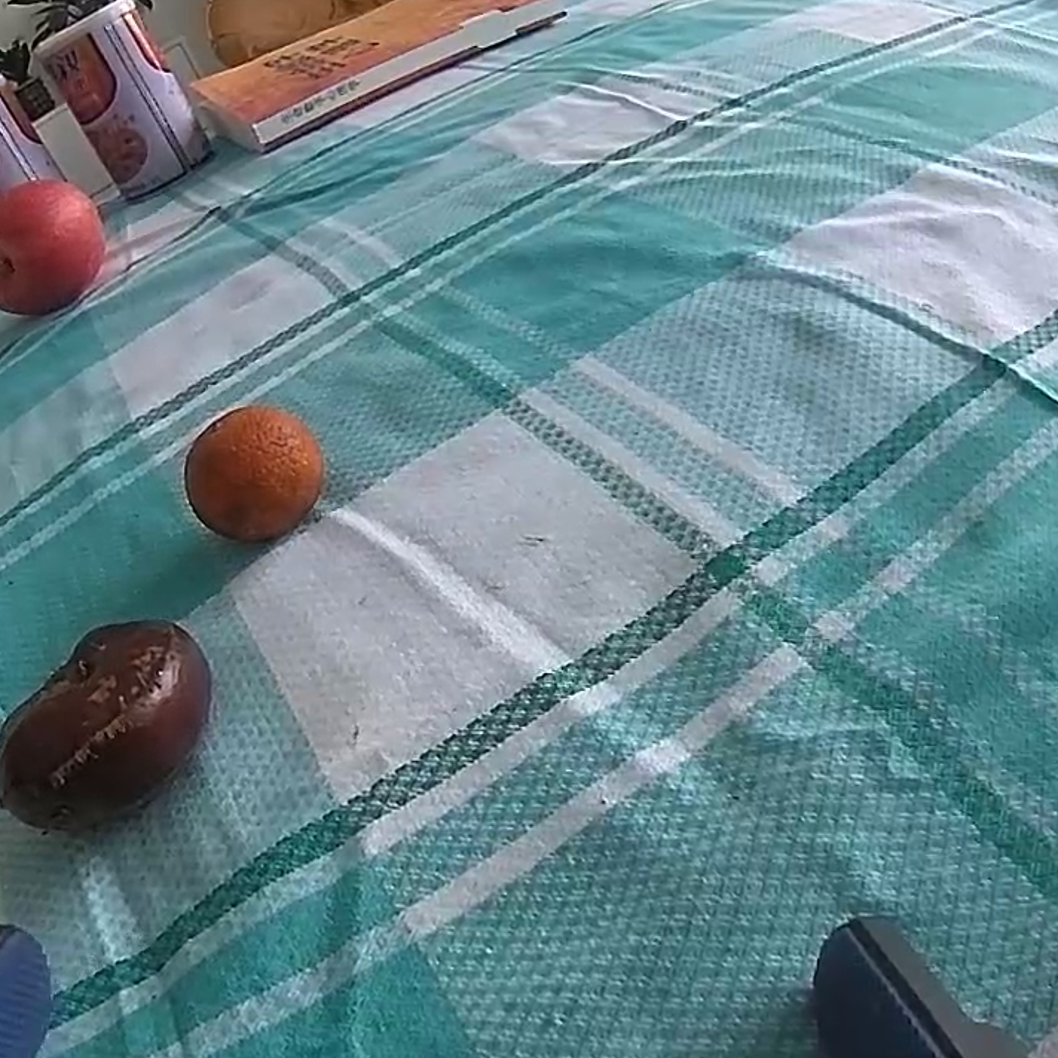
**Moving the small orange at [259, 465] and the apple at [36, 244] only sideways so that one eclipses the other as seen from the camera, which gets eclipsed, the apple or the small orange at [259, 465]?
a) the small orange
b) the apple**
b)

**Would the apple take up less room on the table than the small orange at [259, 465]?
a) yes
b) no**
b)

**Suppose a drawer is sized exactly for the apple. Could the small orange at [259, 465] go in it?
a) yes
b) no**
a)

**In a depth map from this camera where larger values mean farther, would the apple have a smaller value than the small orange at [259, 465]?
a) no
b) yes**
a)

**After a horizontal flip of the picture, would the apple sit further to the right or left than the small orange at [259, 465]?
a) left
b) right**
b)

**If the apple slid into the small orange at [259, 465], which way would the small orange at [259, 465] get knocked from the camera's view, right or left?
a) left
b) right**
b)

